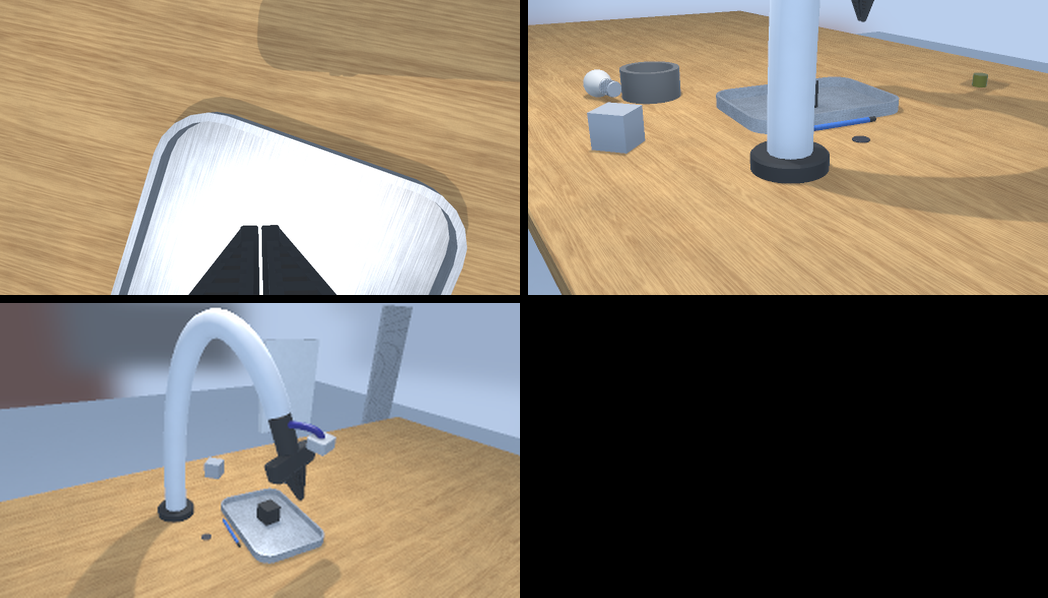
the spot at pixel [234, 2] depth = 25.8 cm
distance from camera to the spot at pixel [473, 55] = 24.1 cm
camera depth of the spot at pixel [210, 65] = 26.4 cm
the spot at pixel [110, 188] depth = 28.2 cm
the spot at pixel [189, 210] distance from viewpoint = 27.2 cm
